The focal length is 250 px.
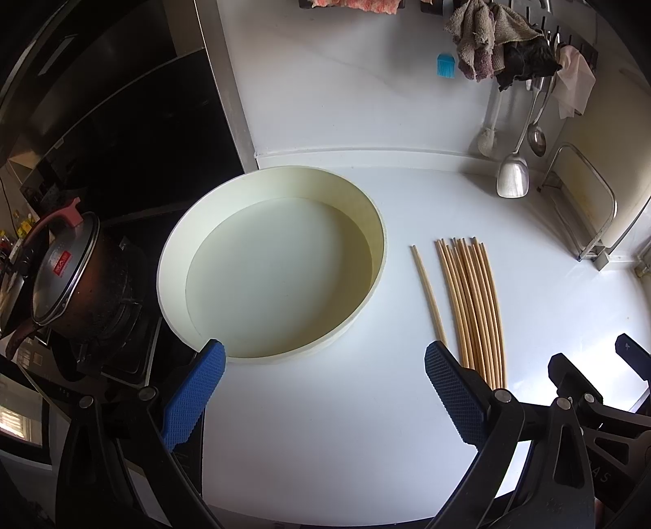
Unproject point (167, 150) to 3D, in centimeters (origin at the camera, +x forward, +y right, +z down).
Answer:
(34.4, -28.4, -21.9)

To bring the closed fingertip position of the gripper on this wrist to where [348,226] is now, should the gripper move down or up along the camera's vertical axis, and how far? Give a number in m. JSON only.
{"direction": "up", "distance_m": 0.099}

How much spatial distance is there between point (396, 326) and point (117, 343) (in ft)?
1.379

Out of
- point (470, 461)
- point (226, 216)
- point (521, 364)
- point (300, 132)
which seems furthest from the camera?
point (300, 132)

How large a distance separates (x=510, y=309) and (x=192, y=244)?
1.573 feet

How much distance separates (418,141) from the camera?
42.3cm

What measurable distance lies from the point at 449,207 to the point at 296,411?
40.0 cm

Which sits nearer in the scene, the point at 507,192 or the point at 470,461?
the point at 470,461

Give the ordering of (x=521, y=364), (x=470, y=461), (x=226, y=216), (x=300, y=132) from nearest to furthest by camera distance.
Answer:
1. (x=470, y=461)
2. (x=521, y=364)
3. (x=226, y=216)
4. (x=300, y=132)

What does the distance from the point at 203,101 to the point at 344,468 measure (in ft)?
1.696

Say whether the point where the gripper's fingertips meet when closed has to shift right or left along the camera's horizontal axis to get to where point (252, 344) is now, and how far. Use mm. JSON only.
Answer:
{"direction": "left", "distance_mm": 83}

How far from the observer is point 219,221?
0.373 metres

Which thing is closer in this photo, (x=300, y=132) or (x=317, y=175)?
(x=317, y=175)

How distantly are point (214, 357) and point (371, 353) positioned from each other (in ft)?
0.708

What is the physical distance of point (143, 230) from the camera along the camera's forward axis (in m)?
0.437

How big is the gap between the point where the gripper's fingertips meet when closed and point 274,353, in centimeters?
15.0

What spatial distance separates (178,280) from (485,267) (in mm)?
448

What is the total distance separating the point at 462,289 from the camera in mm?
306

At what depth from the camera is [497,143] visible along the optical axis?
0.381 metres

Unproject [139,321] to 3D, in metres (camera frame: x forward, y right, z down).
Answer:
(0.309, -0.294, 0.078)

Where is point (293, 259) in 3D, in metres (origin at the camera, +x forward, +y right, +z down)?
(0.326, -0.043, -0.017)

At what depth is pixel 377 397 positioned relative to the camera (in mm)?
247

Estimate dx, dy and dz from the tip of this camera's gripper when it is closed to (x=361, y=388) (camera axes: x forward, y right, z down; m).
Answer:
(0.124, 0.040, 0.095)

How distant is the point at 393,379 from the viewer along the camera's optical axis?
257mm

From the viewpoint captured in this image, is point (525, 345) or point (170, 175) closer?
point (525, 345)

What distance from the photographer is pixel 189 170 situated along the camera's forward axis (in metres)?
0.388

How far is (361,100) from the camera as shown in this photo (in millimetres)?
362
